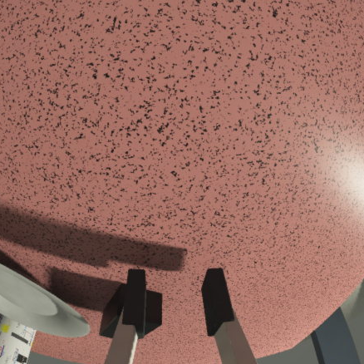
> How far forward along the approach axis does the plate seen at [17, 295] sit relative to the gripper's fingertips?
1.1 cm
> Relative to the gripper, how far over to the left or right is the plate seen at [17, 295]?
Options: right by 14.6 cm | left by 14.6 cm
left by 14.6 cm
